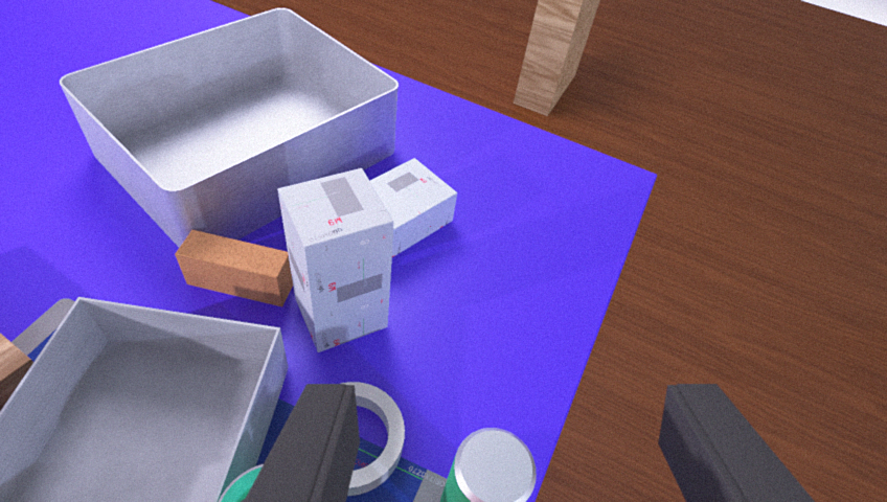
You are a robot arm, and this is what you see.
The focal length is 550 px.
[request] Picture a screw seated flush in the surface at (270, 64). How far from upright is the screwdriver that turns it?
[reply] 90°.
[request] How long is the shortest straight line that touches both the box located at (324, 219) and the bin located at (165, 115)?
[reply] 12.5 centimetres.
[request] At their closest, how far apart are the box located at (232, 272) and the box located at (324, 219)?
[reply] 1.1 centimetres.
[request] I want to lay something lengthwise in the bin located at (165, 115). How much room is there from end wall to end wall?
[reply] 34.4 centimetres.
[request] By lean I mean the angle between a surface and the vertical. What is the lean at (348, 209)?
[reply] 90°.
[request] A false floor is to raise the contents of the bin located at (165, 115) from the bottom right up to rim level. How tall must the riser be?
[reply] 11.5 centimetres.
